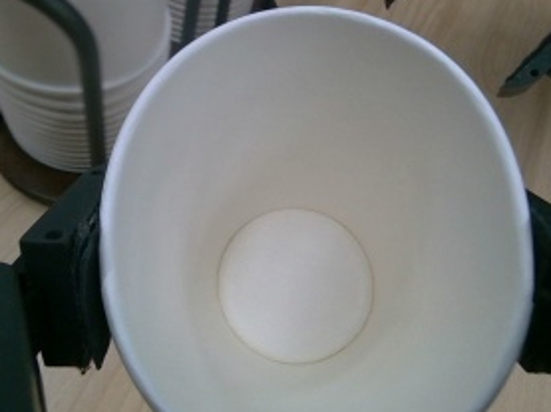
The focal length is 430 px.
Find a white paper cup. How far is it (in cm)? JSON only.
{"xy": [317, 261], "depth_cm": 12.9}
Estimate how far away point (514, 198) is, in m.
0.07
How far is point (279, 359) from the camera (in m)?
0.12
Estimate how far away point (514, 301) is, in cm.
6.7
